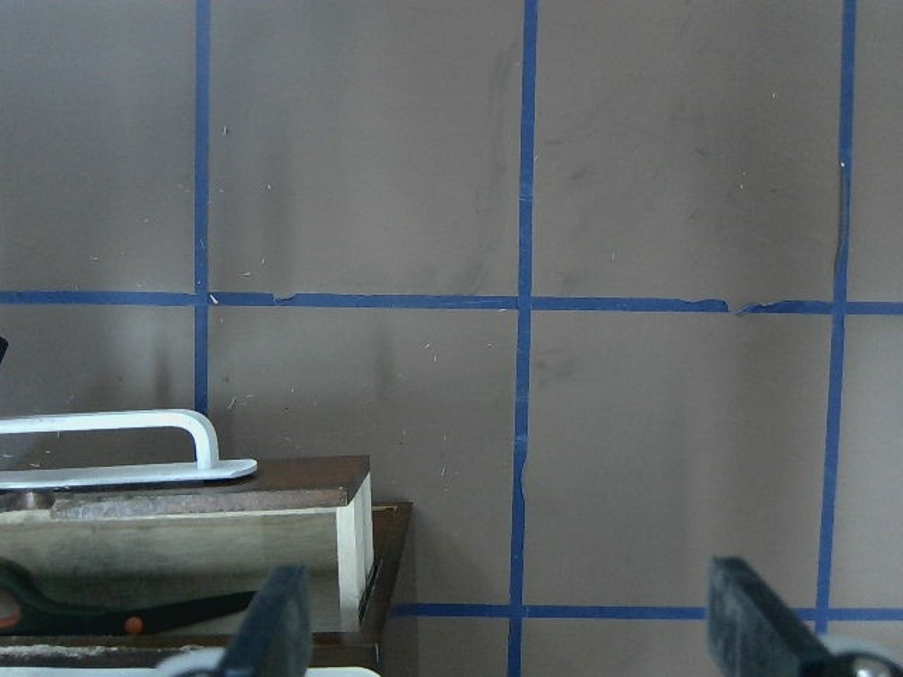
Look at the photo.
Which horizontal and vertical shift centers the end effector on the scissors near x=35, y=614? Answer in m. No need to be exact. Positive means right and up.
-0.25, -0.12
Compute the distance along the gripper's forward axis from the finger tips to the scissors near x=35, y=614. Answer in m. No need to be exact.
0.20
